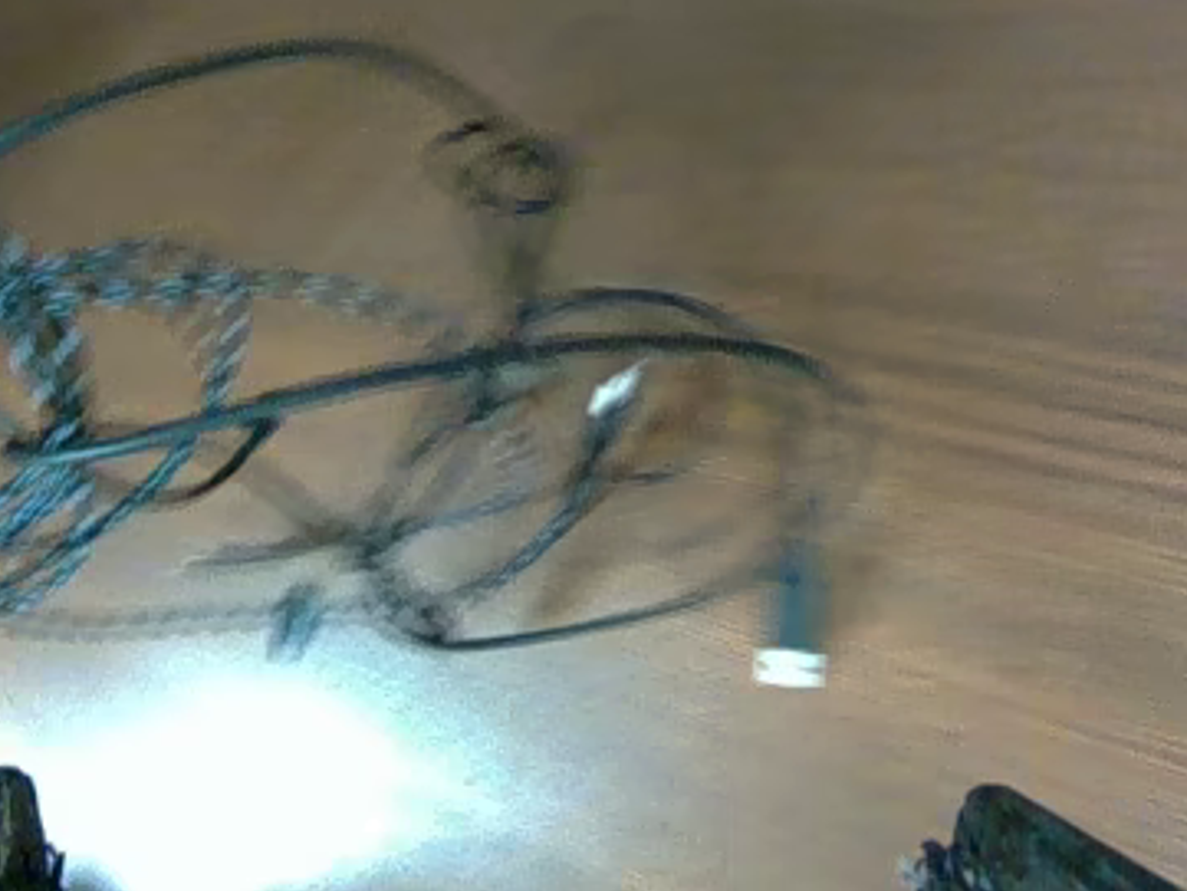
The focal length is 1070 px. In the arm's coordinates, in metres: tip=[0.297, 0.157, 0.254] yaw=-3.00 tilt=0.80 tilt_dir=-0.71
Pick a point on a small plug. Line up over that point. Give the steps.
Small plug: pixel (790, 659)
Where the gripper would land: (1013, 671)
Error right in the image ≈ -0.069 m
Error up in the image ≈ 0.001 m
Image right, in the arm's axes = (cos(yaw), sin(yaw)) = (cos(-3.00), sin(-3.00)) = (-0.990, -0.141)
Image up, in the arm's axes = (-sin(yaw), cos(yaw)) = (0.141, -0.990)
Move = error right × image right + error up × image up = -0.069 × (-0.990, -0.141) + 0.001 × (0.141, -0.990) = (0.068, 0.009) m
Target = tip + move = (0.297, 0.157) + (0.068, 0.009) = (0.365, 0.166) m
Length of the move = √(0.068² + 0.009²) = 0.069 m
Lined up to begin with (within 0.02 m)? 0.069 ≥ 0.02, so no
